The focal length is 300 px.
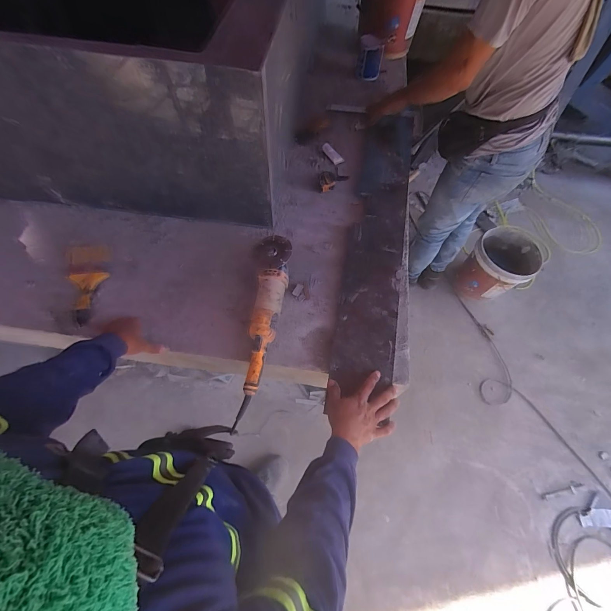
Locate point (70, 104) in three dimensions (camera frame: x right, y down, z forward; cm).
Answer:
(-50.7, -43.3, 64.6)

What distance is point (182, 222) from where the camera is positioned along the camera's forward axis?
902 mm

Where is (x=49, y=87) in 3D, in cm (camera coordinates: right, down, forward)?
(-53.5, -45.6, 62.6)

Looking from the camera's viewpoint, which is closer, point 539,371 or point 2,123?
point 2,123

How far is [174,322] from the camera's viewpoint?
0.75m

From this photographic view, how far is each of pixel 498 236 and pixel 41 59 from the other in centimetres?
180.4

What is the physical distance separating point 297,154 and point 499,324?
53.46 inches

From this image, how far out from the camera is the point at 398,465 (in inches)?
51.52

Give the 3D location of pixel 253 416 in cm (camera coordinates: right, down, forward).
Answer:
(-23.6, 50.2, 135.1)

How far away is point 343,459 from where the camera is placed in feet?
1.62

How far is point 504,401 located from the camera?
1.43 metres

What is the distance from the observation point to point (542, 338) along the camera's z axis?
1.60 meters

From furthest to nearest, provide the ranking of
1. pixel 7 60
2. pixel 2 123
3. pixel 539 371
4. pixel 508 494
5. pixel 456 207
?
pixel 539 371
pixel 508 494
pixel 456 207
pixel 2 123
pixel 7 60

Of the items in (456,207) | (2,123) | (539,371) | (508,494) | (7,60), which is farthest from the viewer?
(539,371)

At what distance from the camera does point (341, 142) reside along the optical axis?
1.12 m

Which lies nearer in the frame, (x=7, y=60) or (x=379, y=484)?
(x=7, y=60)

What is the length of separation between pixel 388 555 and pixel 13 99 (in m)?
1.73

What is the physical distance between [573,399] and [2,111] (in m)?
2.24

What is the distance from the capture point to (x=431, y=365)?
1538 millimetres

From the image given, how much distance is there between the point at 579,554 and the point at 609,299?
1356 mm

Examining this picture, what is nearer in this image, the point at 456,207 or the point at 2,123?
the point at 2,123

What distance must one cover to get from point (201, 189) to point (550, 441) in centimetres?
174.7

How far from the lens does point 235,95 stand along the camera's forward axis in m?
0.58
